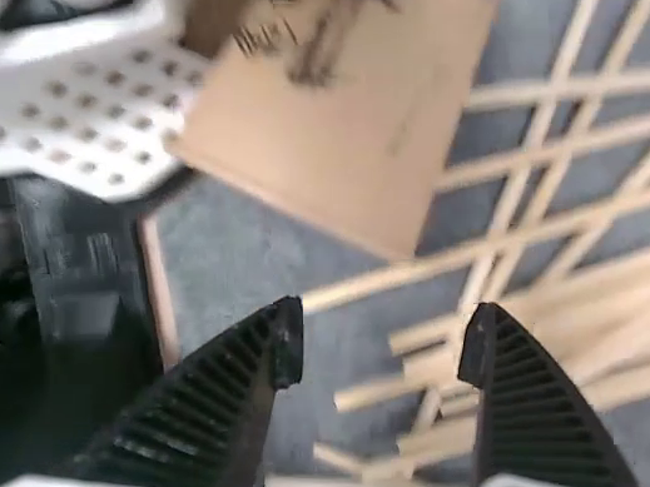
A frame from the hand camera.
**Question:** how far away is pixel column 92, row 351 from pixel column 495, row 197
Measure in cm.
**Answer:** 14 cm.

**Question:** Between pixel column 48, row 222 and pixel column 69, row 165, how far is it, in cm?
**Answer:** 3 cm.

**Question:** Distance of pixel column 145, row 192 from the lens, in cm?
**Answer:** 19 cm.

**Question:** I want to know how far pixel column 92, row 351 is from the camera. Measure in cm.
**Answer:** 18 cm.

